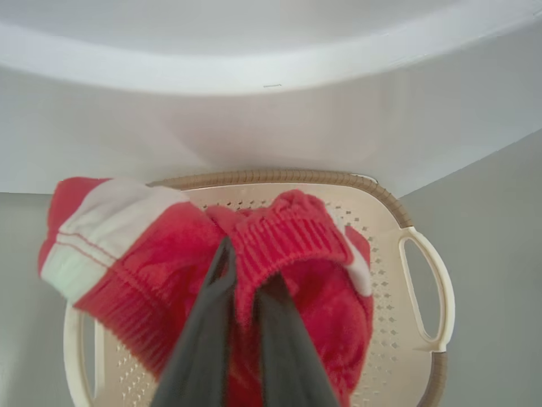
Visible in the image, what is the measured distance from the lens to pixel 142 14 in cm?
14.6

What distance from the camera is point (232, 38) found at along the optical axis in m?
0.160

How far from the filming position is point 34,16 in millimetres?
133

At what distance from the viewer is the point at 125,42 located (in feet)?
0.501

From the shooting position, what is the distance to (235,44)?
16.2cm

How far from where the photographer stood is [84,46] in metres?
0.148
